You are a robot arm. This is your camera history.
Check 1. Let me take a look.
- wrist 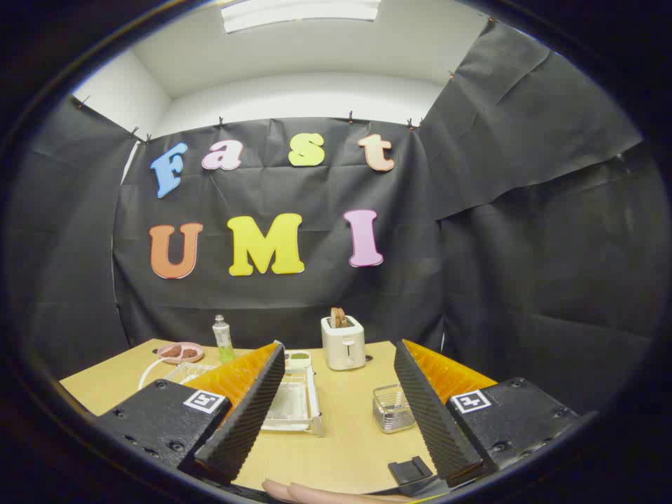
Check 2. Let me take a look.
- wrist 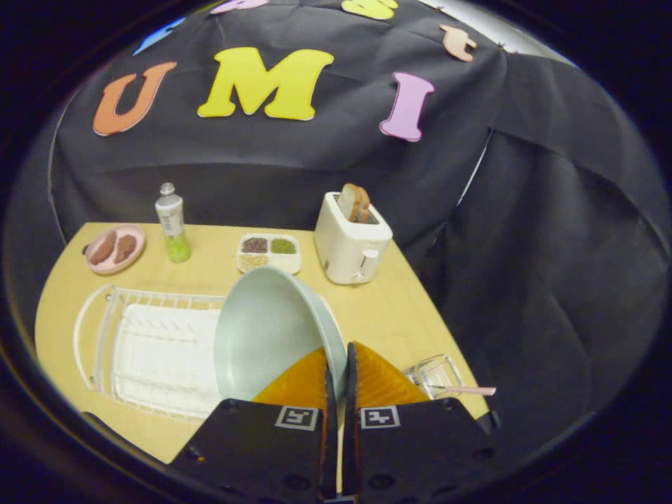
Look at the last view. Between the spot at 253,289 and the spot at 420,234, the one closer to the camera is the spot at 253,289.
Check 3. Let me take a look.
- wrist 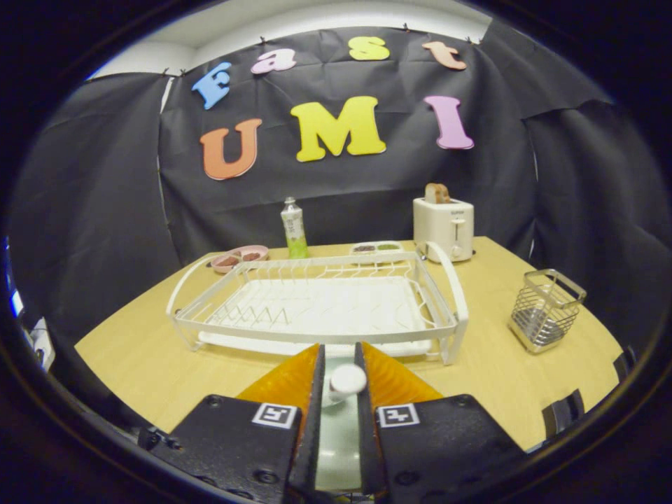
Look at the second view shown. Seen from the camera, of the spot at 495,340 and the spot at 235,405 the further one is the spot at 495,340.
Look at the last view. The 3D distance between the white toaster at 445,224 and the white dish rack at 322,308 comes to 37 centimeters.
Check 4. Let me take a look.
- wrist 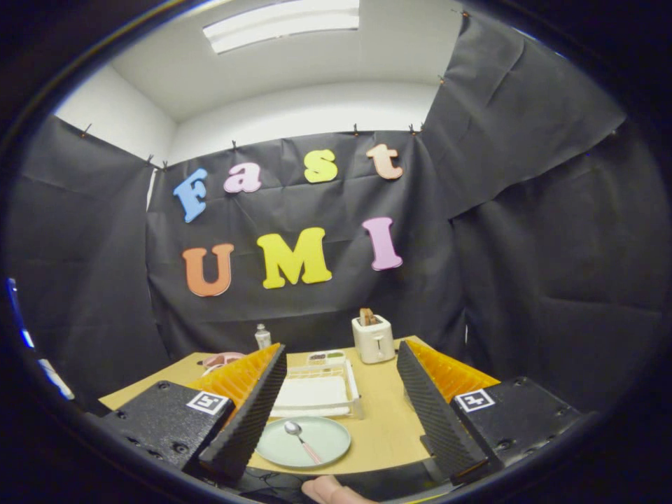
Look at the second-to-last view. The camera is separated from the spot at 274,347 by 28 centimeters.
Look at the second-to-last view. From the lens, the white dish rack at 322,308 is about 39 centimeters away.
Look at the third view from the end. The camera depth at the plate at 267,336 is 21 centimeters.
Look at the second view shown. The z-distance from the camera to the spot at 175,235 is 42 centimeters.
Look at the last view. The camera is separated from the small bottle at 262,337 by 78 centimeters.
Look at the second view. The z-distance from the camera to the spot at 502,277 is 63 centimeters.
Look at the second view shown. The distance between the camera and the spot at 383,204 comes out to 82 centimeters.
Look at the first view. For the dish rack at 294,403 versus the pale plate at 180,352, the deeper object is the pale plate.
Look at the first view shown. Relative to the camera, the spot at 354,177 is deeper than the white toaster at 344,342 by 46 centimeters.
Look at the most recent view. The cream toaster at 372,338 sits 72 centimeters from the camera.
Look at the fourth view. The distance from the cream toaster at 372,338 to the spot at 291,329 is 47 centimeters.
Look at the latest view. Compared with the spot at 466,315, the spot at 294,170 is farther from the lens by 17 centimeters.
